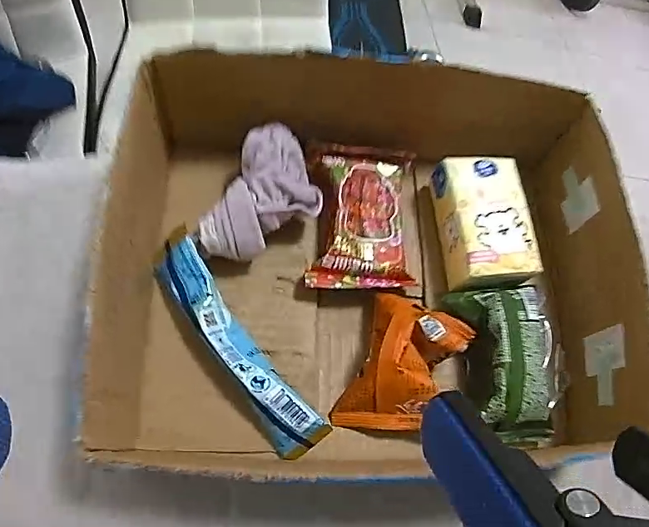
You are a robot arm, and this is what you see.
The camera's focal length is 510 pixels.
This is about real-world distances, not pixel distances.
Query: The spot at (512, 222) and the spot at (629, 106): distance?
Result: Straight line: 158.1 centimeters.
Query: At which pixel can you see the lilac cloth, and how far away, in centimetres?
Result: (265, 201), 31.9 centimeters
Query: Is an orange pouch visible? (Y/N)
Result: Y
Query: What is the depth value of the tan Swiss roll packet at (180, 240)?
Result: I can't spot any tan Swiss roll packet.
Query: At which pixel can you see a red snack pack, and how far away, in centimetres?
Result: (364, 218), 34.2 centimeters
